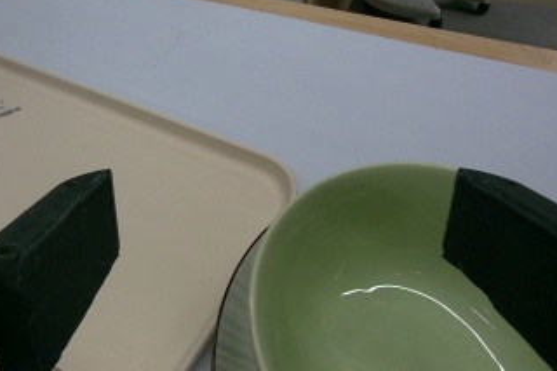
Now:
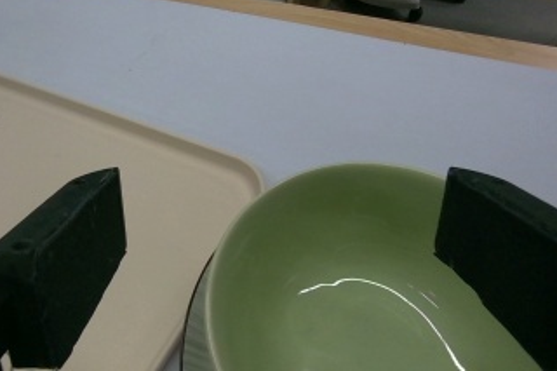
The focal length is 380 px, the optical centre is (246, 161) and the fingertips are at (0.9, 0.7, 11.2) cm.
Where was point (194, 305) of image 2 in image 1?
[226, 307]
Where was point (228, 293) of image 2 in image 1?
[269, 295]
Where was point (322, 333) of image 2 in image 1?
[359, 342]
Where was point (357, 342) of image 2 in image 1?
[397, 353]
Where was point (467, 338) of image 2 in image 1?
[513, 354]
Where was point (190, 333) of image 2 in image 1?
[222, 336]
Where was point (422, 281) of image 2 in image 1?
[468, 291]
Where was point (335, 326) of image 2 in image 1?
[372, 335]
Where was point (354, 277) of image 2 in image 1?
[391, 284]
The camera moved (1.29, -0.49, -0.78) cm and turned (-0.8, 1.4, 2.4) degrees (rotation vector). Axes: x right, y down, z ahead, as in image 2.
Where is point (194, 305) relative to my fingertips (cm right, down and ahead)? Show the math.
Match in image 1: (226, 307)
Lens distortion: small
Corrected for the turn = (226, 307) rotated by (0.8, -1.4, -2.4) degrees = (223, 302)
Shift in x = 223 - 194 = 29 px
Pixels from centre = 223 - 246 = -23 px
Depth = (focal length × move right - pixels from centre × move ahead) / shift = (380 × 1.29 - (-23) × (-0.78)) / 29 = (490.2 - 17.94) / 29 = 472.26 / 29 = 16.3 cm
Right of the camera = (x - centre x) × depth / focal length = (194 - 246) × 16.3 / 380 = -2.2 cm
Down from the camera = (y - centre y) × depth / focal length = (305 - 161) × 16.3 / 380 = 6.2 cm
From the fingertips = (right, down, depth) - fingertips = (-2.2, 6.2, 16.3) - (0.9, 0.7, 11.2) = (-3.1, 5.5, 5.1) cm
Between the fingers? no
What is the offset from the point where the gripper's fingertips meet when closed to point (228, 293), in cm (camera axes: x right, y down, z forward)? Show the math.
Match in image 1: (269, 295)
Lens distortion: small
Corrected for the turn = (269, 295) rotated by (0.8, -1.4, -2.4) degrees = (265, 288)
Shift in x = 265 - 228 = 37 px
Pixels from centre = 265 - 246 = 19 px
Depth = (focal length × move right - pixels from centre × move ahead) / shift = (380 × 1.29 - 19 × (-0.78)) / 37 = (490.2 - (-14.82)) / 37 = 505.02 / 37 = 13.6 cm
Right of the camera = (x - centre x) × depth / focal length = (228 - 246) × 13.6 / 380 = -0.6 cm
Down from the camera = (y - centre y) × depth / focal length = (293 - 161) × 13.6 / 380 = 4.7 cm
From the fingertips = (right, down, depth) - fingertips = (-0.6, 4.7, 13.6) - (0.9, 0.7, 11.2) = (-1.5, 4.0, 2.4) cm
Between the fingers? no
